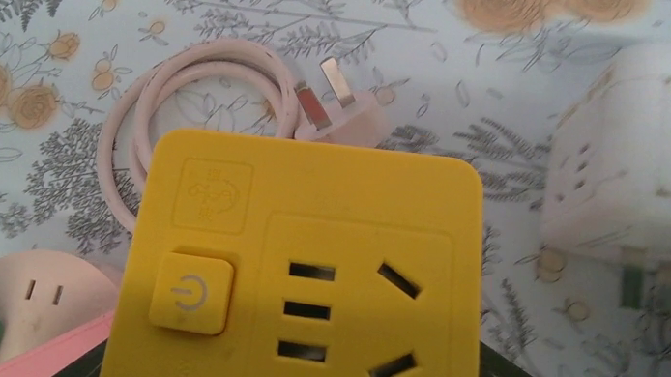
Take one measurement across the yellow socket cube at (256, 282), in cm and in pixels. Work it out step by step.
True span ≈ 5.8 cm
Edges: (124, 280), (479, 286)
Apparent span = sqrt((479 - 124)^2 + (286 - 280)^2) = 355 px
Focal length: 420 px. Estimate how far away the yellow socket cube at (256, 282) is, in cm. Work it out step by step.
Depth = focal length * true span / apparent span = 420 * 5.8 / 355 = 6.9 cm
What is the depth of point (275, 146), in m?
0.073
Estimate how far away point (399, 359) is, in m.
0.064
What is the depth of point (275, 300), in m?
0.067
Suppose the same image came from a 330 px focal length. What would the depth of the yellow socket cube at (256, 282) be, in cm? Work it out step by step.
Depth = focal length * true span / apparent span = 330 * 5.8 / 355 = 5.4 cm
